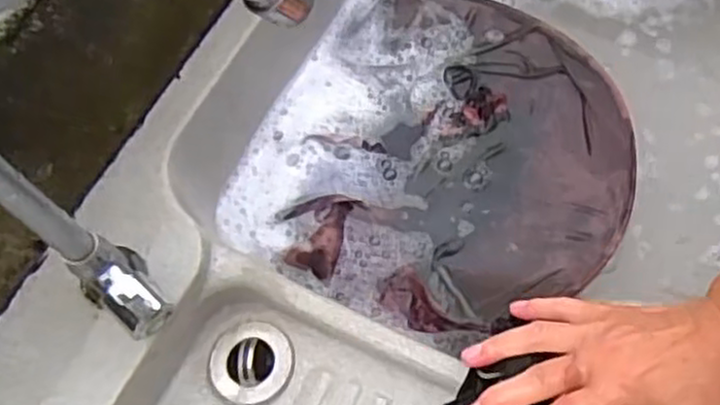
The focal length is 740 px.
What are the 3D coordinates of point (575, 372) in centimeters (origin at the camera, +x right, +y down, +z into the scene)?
(12.1, 9.5, 40.6)

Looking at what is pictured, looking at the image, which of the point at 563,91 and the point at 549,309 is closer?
the point at 549,309

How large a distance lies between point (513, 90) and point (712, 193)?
0.666 ft

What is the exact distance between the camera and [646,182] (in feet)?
2.059

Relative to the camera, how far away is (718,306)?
1.293 feet

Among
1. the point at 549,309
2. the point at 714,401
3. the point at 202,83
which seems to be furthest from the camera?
the point at 202,83

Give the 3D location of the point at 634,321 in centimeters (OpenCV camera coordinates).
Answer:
(15.8, 6.9, 41.2)

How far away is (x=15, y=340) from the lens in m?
0.499

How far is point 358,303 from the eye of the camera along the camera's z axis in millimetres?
606

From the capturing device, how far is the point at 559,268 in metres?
0.598

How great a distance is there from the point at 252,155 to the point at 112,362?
0.756 feet

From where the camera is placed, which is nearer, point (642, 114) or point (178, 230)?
point (178, 230)

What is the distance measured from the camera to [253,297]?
1.821 feet

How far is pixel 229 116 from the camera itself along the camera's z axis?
0.661 meters

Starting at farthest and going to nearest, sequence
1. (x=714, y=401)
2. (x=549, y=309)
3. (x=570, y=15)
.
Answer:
(x=570, y=15) → (x=549, y=309) → (x=714, y=401)

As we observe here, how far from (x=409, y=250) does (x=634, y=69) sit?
28.7cm

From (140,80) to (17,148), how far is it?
0.356 ft

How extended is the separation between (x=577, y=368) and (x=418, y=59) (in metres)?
0.376

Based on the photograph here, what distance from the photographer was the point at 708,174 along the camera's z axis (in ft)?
2.065

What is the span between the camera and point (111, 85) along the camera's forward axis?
20.70 inches

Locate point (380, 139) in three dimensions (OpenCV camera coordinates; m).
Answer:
(0.019, -0.057, 0.667)

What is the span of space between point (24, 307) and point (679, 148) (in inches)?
21.11

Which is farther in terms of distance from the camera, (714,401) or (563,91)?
(563,91)
